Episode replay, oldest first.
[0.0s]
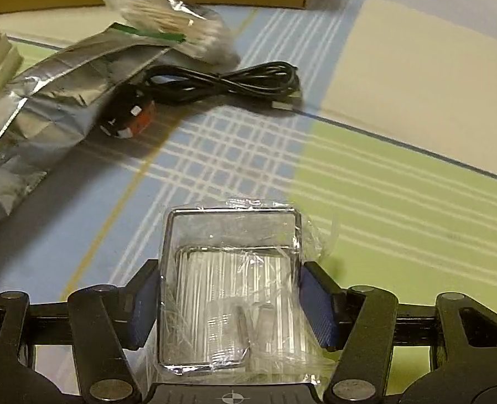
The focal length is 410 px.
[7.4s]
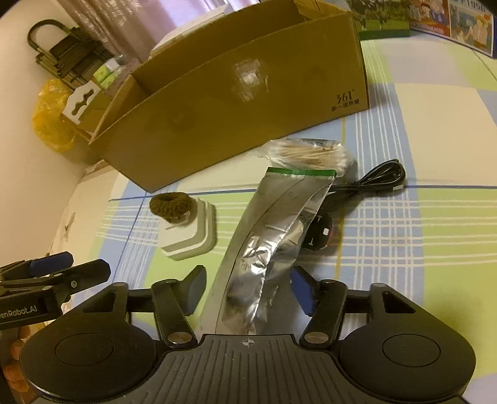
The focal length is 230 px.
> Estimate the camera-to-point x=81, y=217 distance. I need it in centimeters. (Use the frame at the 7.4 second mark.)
104.2
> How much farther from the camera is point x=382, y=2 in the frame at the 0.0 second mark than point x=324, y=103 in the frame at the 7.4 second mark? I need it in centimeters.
9.4
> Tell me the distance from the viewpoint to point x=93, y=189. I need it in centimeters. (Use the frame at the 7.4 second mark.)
111.8
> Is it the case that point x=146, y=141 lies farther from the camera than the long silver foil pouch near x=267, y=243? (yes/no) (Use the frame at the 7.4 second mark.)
Yes.
